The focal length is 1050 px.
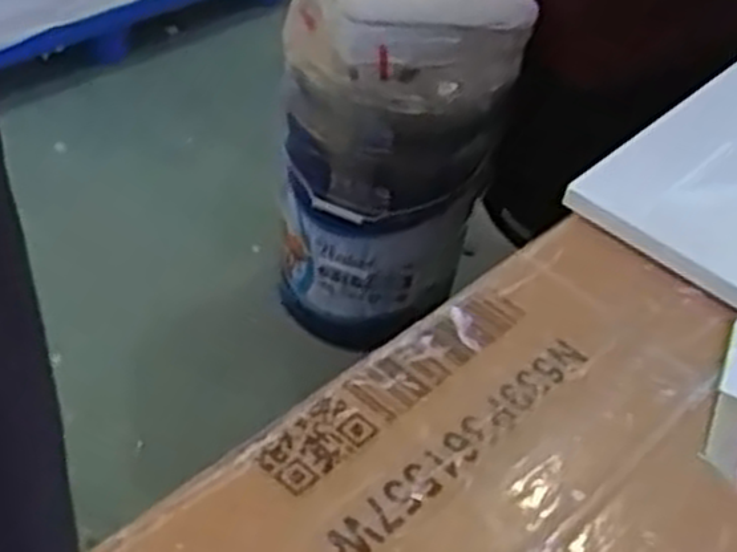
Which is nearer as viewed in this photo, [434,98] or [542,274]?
[542,274]

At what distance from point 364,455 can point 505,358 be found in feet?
0.289

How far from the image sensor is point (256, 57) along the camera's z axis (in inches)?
68.63

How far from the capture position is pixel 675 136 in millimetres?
586

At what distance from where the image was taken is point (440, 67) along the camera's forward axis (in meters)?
1.136

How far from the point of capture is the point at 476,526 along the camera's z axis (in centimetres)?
41.9

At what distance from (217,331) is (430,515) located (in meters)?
1.347

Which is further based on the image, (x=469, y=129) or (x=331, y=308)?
(x=331, y=308)

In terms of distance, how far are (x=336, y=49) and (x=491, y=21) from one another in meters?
0.175

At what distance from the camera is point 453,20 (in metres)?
1.077

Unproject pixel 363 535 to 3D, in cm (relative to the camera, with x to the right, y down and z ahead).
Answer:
(-0.2, 10.2, 41.0)

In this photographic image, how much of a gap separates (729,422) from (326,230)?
905mm

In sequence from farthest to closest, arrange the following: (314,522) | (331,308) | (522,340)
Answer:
1. (331,308)
2. (522,340)
3. (314,522)

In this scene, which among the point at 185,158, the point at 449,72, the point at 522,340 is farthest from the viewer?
the point at 185,158

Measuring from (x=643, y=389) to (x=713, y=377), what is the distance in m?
0.037

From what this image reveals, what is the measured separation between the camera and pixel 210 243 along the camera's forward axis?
176.2 centimetres

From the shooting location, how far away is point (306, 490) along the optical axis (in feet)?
1.385

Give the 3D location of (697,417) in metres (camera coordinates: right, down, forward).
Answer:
(0.147, 0.063, 0.472)

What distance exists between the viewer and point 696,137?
58.3 centimetres

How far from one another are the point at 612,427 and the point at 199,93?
144.8 cm

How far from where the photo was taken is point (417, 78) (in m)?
1.151

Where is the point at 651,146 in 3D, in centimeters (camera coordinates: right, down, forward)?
(15.4, -7.0, 57.5)

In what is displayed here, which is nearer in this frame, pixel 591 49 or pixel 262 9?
pixel 591 49
